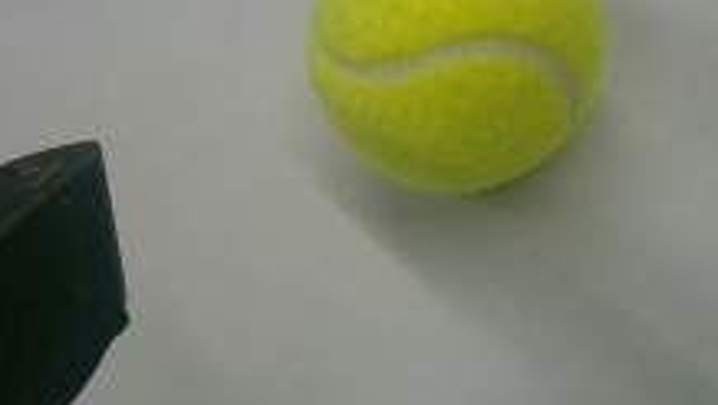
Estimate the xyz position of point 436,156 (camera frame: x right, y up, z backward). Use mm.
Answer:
(16, 9, -144)

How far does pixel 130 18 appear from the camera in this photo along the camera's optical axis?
260 millimetres

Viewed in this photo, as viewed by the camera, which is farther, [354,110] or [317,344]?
[317,344]

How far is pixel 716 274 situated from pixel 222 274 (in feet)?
0.40

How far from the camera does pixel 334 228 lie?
0.19 metres

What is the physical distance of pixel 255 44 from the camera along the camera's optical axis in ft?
0.76

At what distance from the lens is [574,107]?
0.477 feet

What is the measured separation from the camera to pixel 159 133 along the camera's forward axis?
228 mm

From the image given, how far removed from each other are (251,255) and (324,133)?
4.0 centimetres

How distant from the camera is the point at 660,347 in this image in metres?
0.15

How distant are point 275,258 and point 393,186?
0.04 m

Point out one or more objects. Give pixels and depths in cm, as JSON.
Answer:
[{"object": "ball", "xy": [459, 41], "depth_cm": 13.0}]

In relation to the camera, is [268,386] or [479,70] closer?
[479,70]

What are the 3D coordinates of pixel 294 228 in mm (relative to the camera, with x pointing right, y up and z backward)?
(-17, -7, -195)

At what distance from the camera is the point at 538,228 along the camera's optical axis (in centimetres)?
17.0

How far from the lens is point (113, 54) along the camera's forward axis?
0.25 m

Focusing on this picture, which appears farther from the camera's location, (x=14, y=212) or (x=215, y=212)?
(x=215, y=212)

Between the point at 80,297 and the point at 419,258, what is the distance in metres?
0.11
